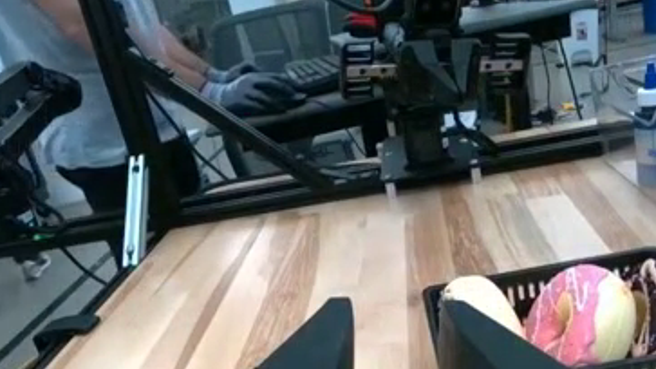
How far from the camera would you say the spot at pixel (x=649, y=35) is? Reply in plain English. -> Relative to the camera, the spot at pixel (x=649, y=35) sits at a depth of 556.4 cm.
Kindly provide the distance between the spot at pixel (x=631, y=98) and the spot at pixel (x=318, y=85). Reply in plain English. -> The vector from the spot at pixel (x=631, y=98) to the spot at pixel (x=318, y=85) has a length of 70.4 cm.
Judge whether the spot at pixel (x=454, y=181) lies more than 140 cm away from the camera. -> no
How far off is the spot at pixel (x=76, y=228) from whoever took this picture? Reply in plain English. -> The camera is separated from the spot at pixel (x=76, y=228) by 85.1 cm.
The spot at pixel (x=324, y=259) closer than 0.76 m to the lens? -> yes
